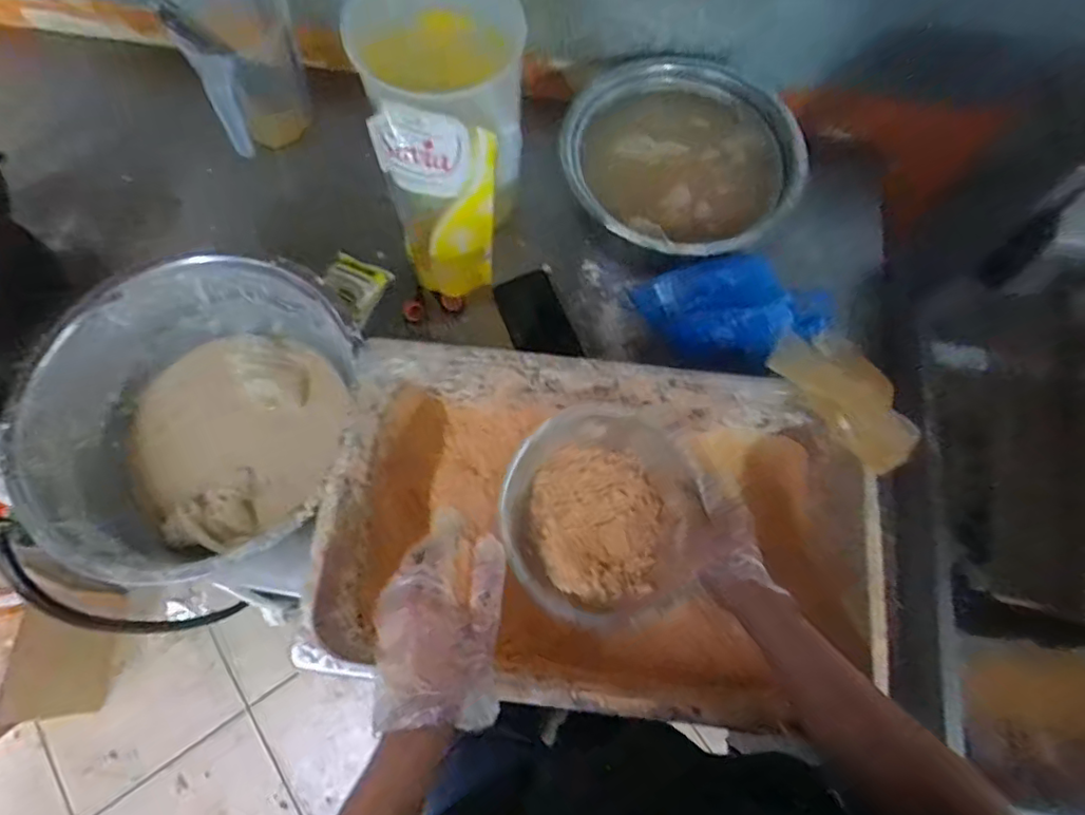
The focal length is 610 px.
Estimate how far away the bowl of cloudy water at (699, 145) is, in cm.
82.5
